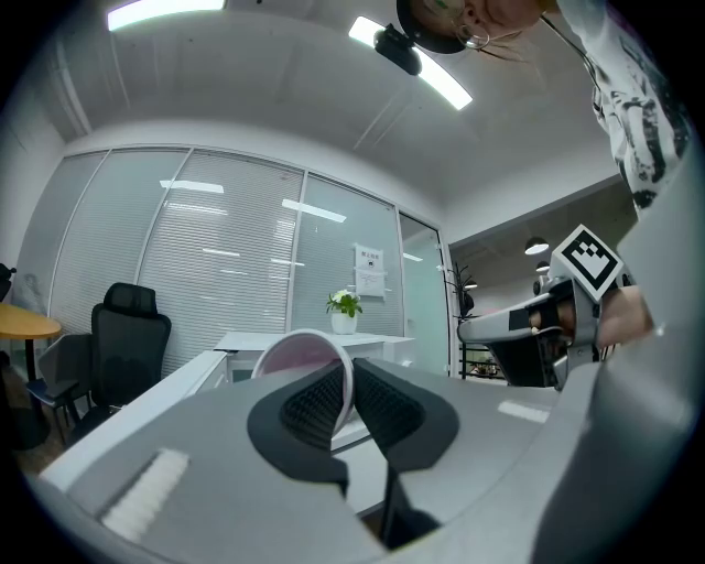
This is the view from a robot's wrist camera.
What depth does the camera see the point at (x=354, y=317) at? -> Around 52.0 centimetres.
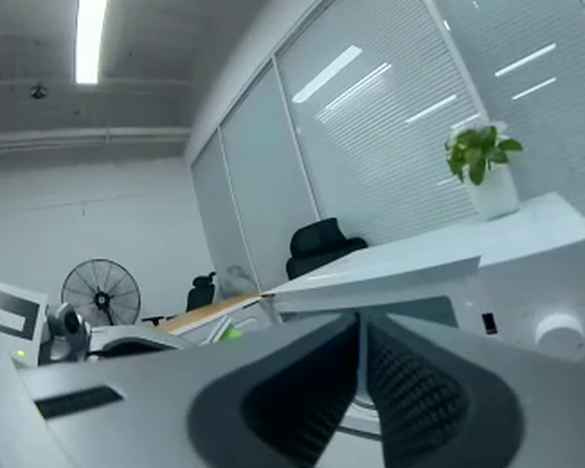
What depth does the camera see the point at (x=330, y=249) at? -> Around 142.3 centimetres.
